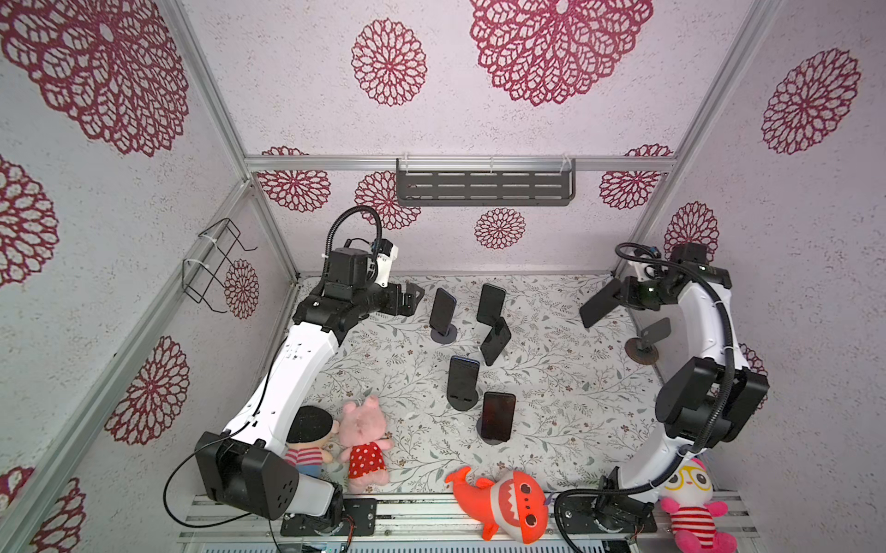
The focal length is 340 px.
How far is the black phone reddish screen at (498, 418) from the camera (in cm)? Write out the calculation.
Real span ≈ 7.9 cm
Edges: (481, 414), (514, 422)
Span in the image = √((514 − 481)² + (422 − 414)²) = 34 px
Depth = focal length × real span ÷ span in the image = 340 × 7.9 ÷ 34 = 79.0 cm
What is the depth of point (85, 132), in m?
0.54
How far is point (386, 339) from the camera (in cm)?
106.0
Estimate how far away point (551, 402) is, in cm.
93.0
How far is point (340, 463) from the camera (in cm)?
82.4
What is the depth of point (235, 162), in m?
0.92
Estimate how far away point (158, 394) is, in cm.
68.1
